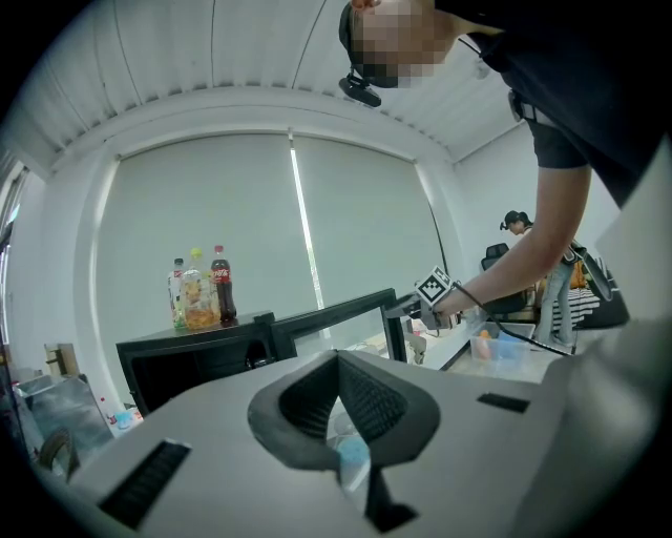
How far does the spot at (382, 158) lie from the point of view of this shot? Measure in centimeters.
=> 163.1 centimeters
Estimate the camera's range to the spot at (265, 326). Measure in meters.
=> 0.291 meters
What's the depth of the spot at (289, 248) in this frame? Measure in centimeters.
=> 108.2 centimeters
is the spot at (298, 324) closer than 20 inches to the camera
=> yes
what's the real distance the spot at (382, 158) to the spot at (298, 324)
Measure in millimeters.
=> 2096 millimeters
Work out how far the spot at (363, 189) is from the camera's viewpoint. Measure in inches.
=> 55.9 inches
